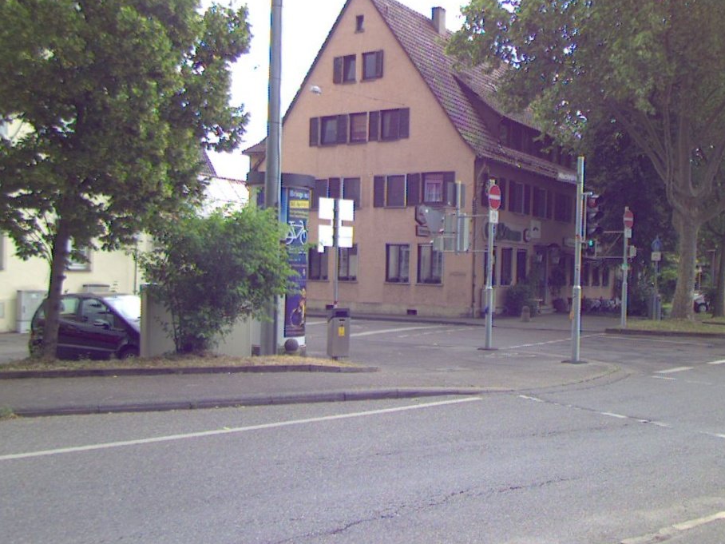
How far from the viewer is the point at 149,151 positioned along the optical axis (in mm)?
10923

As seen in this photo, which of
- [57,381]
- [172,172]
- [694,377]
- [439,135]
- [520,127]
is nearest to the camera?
[57,381]

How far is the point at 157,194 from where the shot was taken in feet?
37.9

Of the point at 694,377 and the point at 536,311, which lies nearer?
the point at 694,377

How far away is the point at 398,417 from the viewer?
8653 millimetres

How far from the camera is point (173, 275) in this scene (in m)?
12.1

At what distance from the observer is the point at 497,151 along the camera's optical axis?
34101 mm

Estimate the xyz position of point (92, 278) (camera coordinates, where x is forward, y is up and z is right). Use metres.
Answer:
(24.77, -0.20, -8.40)

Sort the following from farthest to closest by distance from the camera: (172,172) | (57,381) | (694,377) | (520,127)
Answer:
1. (520,127)
2. (694,377)
3. (172,172)
4. (57,381)

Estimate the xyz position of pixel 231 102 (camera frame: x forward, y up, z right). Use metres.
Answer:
(11.73, 2.40, -1.92)

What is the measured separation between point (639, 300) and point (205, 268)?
29.2 metres

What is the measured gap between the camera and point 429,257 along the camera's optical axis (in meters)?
39.4

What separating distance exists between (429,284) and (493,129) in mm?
7822

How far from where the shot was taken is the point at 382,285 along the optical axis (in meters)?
34.7

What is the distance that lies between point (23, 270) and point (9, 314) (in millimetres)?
1299

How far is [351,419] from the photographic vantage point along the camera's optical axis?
8397mm

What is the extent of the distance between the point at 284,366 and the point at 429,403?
2.83 metres

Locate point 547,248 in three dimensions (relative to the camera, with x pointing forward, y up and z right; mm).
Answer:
(39356, 1108, 9339)

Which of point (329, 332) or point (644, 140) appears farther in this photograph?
point (644, 140)

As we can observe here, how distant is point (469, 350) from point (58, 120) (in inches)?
382

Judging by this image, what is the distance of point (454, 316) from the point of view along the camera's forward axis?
99.0 ft

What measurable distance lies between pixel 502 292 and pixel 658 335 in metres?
12.0

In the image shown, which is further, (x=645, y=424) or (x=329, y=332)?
(x=329, y=332)
